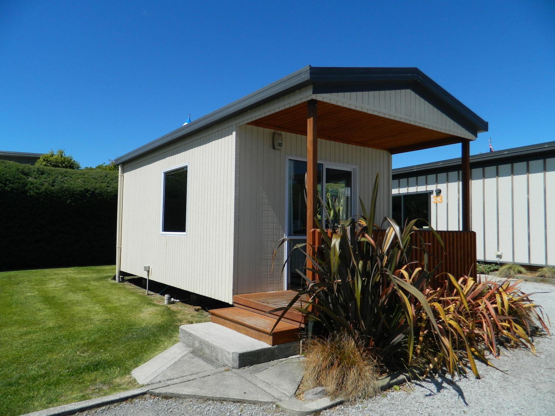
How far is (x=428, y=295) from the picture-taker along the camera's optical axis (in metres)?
3.84

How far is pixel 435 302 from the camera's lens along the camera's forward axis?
11.2 ft

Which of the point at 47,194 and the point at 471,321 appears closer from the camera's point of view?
the point at 471,321

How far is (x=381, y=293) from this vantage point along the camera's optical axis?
3334mm

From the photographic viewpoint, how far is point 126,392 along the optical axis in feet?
9.78

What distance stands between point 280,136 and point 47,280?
651 cm

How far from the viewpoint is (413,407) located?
2709 mm

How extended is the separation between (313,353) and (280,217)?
254 centimetres

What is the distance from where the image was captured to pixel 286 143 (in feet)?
18.3

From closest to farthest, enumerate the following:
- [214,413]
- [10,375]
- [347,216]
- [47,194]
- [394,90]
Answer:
[214,413]
[10,375]
[394,90]
[347,216]
[47,194]

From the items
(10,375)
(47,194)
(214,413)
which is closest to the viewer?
(214,413)

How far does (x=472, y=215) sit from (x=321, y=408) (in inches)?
340

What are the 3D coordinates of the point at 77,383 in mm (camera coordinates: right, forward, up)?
(-1637, 3234, -1444)

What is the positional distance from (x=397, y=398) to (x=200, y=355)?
1.91 metres

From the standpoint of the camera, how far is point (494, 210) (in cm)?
937

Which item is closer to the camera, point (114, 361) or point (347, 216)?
point (114, 361)

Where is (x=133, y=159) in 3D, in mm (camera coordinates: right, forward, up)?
(-3047, 8367, 1033)

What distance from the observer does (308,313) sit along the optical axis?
3.42 m

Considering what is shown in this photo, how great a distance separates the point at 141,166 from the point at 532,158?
329 inches

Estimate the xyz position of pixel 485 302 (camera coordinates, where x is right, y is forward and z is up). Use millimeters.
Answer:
(2039, 3861, -922)

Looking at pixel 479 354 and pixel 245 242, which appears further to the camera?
pixel 245 242

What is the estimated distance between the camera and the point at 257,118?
467 cm

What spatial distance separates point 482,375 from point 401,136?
3581 mm
